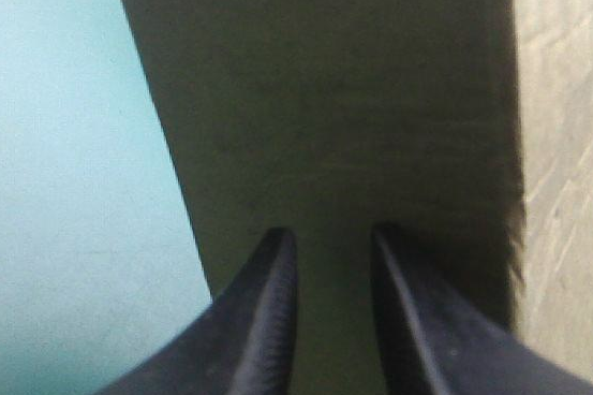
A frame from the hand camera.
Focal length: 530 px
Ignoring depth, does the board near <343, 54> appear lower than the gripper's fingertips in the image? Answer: No
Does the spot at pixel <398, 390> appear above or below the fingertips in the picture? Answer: Below
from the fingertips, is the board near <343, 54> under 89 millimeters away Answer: Yes
